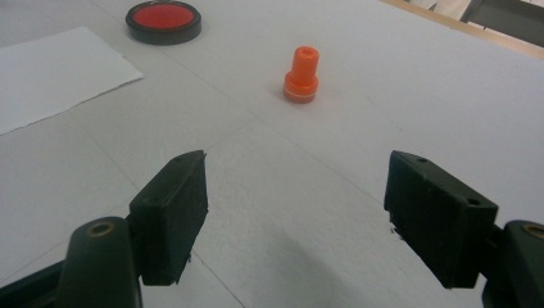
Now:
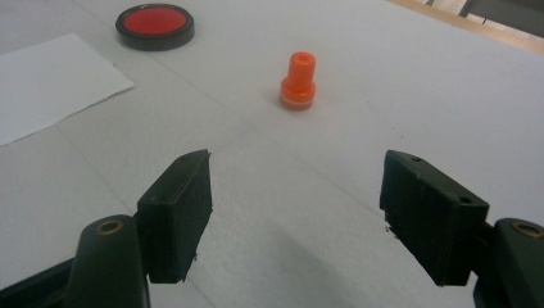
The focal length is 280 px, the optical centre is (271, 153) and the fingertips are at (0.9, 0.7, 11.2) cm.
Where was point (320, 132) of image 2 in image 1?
[322, 124]
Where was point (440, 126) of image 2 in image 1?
[439, 122]
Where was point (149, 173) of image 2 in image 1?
[157, 158]
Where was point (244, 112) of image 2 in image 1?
[249, 103]
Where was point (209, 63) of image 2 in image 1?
[216, 57]
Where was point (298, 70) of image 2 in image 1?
[302, 64]
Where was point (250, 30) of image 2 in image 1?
[255, 27]
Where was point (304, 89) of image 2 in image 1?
[307, 82]
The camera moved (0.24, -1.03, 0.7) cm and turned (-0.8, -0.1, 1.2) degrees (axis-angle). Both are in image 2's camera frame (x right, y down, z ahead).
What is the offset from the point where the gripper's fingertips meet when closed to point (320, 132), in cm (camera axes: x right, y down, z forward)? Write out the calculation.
Match in image 1: (322, 124)
Lens distortion: small
With the camera's turn undone = (322, 124) rotated by (0.8, 0.1, -1.2) degrees = (322, 119)
Disparity in y = 119 - 132 = -13 px
Pixels from centre = 119 - 153 = -34 px
Depth = (focal length * move down - pixels from centre * move ahead) / disparity = (280 * (-1.03) - (-34) * 0.7) / (-13) = (-288.4 - (-23.8)) / (-13) = -264.6 / (-13) = 20.4 cm
Right of the camera = (x - centre x) * depth / focal length = (320 - 271) * 20.4 / 280 = 3.6 cm
Down from the camera = (y - centre y) * depth / focal length = (132 - 153) * 20.4 / 280 = -1.5 cm
From the fingertips = (right, down, depth) - fingertips = (3.6, -1.5, 20.4) - (0.9, 0.7, 11.2) = (2.7, -2.2, 9.2) cm
Is that point where the fingertips would close? no
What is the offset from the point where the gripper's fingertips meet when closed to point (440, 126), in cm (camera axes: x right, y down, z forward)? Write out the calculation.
Match in image 1: (439, 122)
Lens distortion: small
With the camera's turn undone = (439, 122) rotated by (0.8, 0.1, -1.2) degrees = (439, 114)
Disparity in y = 114 - 126 = -12 px
Pixels from centre = 114 - 153 = -39 px
Depth = (focal length * move down - pixels from centre * move ahead) / disparity = (280 * (-1.03) - (-39) * 0.7) / (-12) = (-288.4 - (-27.3)) / (-12) = -261.1 / (-12) = 21.8 cm
Right of the camera = (x - centre x) * depth / focal length = (440 - 271) * 21.8 / 280 = 13.2 cm
Down from the camera = (y - centre y) * depth / focal length = (126 - 153) * 21.8 / 280 = -2.1 cm
From the fingertips = (right, down, depth) - fingertips = (13.2, -2.1, 21.8) - (0.9, 0.7, 11.2) = (12.3, -2.8, 10.6) cm
Is that point where the fingertips would close? no
